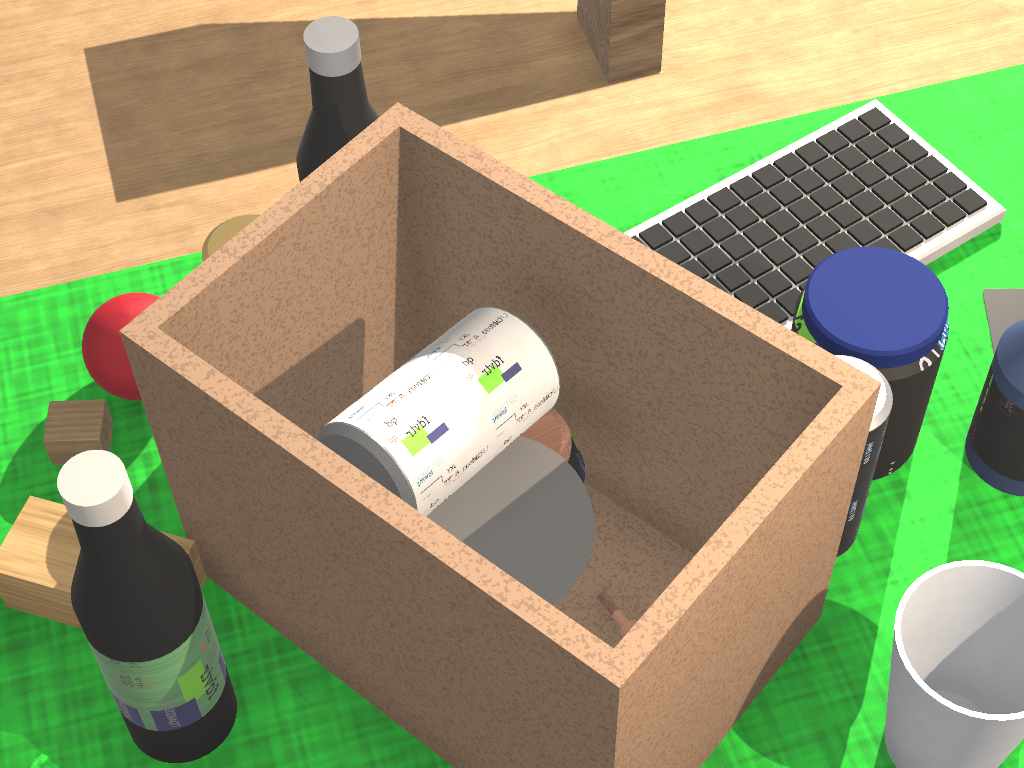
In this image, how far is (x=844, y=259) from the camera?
95.0 cm

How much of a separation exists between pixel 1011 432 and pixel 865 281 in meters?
0.124

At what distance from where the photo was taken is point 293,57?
257.0 centimetres

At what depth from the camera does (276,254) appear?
0.856 metres

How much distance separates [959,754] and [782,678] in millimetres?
122

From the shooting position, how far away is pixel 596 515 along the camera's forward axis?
3.264 ft

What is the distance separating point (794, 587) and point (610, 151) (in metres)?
1.640

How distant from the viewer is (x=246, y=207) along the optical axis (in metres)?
2.384

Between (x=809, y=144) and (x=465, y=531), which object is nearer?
(x=465, y=531)

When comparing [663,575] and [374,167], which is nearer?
[374,167]

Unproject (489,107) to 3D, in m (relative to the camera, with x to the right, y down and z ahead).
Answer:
(-0.033, -0.410, 2.497)

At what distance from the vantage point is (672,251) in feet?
3.609

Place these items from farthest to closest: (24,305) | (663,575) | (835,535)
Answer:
(24,305), (663,575), (835,535)

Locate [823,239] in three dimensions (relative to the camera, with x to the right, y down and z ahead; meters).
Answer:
(0.204, -0.095, 1.106)

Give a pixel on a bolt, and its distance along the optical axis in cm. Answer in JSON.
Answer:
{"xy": [616, 613], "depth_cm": 94.6}

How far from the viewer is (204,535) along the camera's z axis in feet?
3.049

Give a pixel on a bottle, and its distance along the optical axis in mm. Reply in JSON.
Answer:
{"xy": [145, 617], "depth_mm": 793}

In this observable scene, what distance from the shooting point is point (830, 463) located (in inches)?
30.74

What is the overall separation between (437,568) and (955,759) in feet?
0.975
